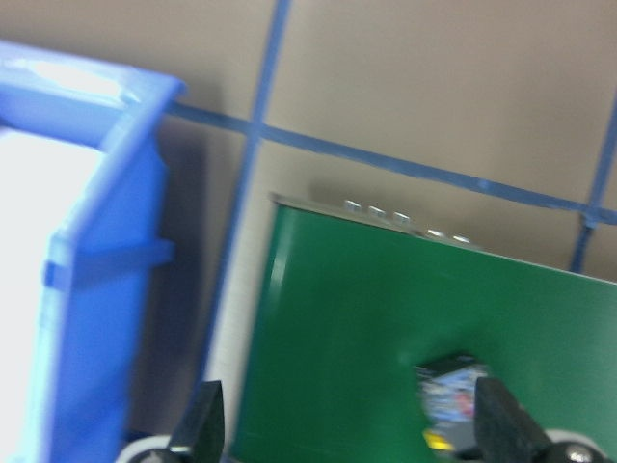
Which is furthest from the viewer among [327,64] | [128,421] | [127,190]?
[128,421]

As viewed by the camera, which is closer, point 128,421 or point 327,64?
point 327,64

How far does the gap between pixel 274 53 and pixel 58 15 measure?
6.02 inches

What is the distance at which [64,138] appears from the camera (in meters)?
0.309

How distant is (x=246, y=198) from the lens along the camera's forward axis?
32.6cm

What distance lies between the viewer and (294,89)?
1.040 feet

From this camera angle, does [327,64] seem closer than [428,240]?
No

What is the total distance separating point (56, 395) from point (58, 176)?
15.3cm

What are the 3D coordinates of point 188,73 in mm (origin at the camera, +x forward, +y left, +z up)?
(316, 90, 111)

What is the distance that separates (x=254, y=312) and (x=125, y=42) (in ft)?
0.687

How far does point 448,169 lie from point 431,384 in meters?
0.148

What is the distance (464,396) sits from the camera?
26.5 centimetres

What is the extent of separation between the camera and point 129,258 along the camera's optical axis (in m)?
0.272

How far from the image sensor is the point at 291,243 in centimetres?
26.3

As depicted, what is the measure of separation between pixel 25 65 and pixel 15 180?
0.262ft

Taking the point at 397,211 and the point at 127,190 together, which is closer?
the point at 127,190

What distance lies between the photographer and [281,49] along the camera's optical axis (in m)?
0.315

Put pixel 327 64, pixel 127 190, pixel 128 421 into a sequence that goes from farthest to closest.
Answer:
pixel 128 421
pixel 327 64
pixel 127 190

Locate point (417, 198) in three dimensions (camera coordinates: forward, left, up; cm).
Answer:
(32.4, -7.3, 2.4)

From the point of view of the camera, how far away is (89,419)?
261mm

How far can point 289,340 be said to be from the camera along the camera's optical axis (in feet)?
0.874

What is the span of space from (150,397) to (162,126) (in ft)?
0.665

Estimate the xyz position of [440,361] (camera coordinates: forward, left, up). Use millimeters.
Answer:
(268, -74, -77)
